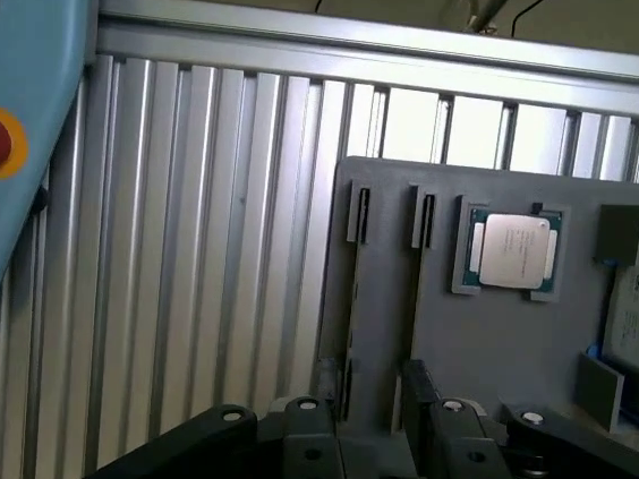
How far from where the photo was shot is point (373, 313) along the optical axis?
10.73 inches

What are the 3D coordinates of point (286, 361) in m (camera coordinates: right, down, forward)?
(-0.021, 0.078, 0.285)

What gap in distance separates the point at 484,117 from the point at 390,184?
0.07 meters

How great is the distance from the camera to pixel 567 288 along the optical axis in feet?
0.88

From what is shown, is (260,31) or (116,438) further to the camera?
(116,438)

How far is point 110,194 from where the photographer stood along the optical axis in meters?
0.28

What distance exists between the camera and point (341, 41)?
0.879ft

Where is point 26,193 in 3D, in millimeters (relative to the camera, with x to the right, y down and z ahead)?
(-156, -25, 241)

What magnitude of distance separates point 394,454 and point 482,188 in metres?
0.17

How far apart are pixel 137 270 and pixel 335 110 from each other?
15.9 centimetres

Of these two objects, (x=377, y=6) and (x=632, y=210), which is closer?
(x=632, y=210)

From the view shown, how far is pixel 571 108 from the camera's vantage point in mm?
268

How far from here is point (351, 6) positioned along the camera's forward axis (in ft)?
3.48

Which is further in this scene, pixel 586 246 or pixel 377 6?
pixel 377 6

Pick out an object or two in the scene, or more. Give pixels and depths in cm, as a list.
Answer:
- CPU (513,250): 25.3 cm
- grey parts fixture (504,352): 27.1 cm

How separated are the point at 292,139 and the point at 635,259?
20.2cm

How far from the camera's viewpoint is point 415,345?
266 mm

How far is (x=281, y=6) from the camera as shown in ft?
3.51
